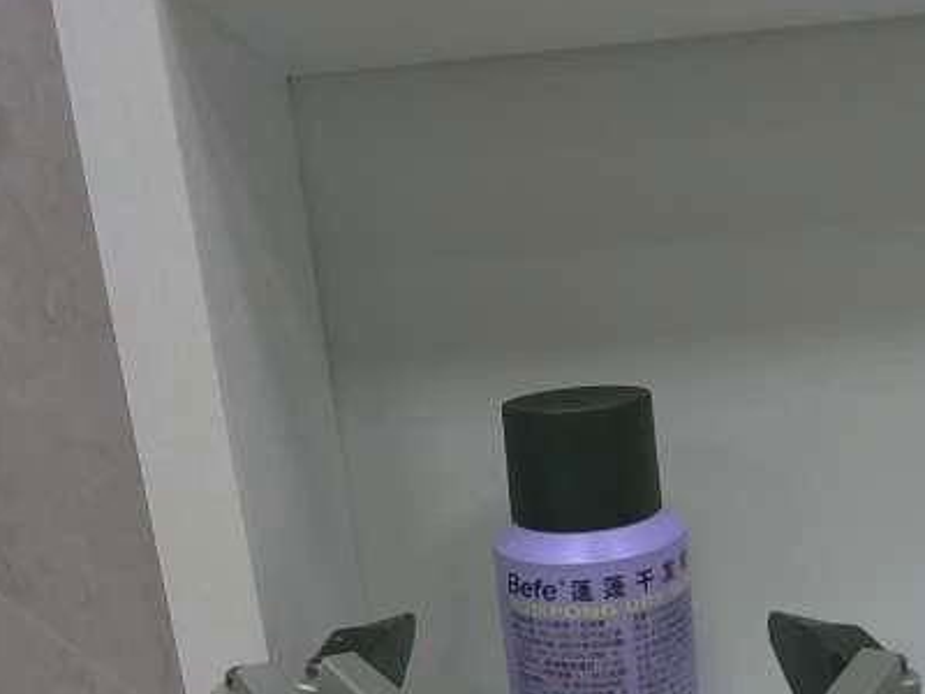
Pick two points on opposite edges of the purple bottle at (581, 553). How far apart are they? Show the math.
Physical size: about 4.2 cm
Opposite edges: (495, 559), (684, 547)
Apparent size = sqrt((684 - 495)^2 + (559 - 547)^2) = 189 px
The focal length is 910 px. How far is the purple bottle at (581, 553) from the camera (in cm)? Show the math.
Distance = focal length * physical size / apparent size = 910 * 4.2 / 189 = 20.2 cm
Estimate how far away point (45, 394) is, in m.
0.262
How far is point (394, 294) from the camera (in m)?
0.252
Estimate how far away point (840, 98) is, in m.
0.245
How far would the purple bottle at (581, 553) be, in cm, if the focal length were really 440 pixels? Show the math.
Distance = focal length * physical size / apparent size = 440 * 4.2 / 189 = 9.8 cm
